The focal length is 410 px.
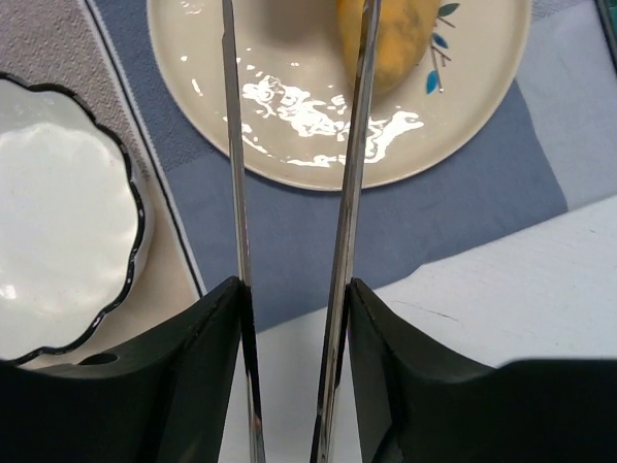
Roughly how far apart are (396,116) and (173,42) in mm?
131

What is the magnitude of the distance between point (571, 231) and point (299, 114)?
0.556 ft

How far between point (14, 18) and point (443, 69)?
24.5 centimetres

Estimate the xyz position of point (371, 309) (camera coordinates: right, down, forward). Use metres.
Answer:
(0.017, 0.022, 0.110)

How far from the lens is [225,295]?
12.4 centimetres

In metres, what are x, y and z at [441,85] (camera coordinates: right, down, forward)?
(0.074, -0.081, 0.225)

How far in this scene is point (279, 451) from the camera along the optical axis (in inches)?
9.27

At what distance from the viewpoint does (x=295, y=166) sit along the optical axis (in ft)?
0.74

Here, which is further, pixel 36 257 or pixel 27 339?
pixel 36 257

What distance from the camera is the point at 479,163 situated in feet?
0.75

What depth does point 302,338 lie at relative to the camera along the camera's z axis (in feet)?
0.77

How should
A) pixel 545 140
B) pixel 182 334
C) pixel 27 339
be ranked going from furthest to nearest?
pixel 545 140 → pixel 27 339 → pixel 182 334

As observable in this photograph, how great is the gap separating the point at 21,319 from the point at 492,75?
0.964 ft

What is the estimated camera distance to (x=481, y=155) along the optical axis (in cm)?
22.8

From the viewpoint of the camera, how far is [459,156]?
22.8 cm

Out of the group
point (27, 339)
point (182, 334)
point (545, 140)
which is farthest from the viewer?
point (545, 140)

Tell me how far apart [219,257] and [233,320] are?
0.11 metres

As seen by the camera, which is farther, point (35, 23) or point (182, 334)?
point (35, 23)

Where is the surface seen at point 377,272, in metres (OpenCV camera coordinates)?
(0.040, 0.024, 0.232)

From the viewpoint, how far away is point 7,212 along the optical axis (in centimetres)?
23.1

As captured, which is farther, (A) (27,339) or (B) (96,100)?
(B) (96,100)

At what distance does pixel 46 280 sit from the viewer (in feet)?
0.76

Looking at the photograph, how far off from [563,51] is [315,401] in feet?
0.81
